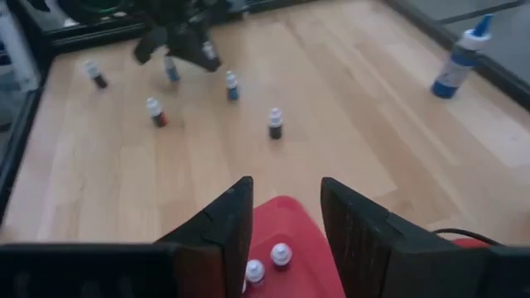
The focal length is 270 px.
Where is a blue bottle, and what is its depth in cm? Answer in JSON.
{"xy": [460, 63], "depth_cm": 36.0}
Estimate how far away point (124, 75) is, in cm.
49.0
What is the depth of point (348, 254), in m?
0.079
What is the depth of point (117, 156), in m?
0.376
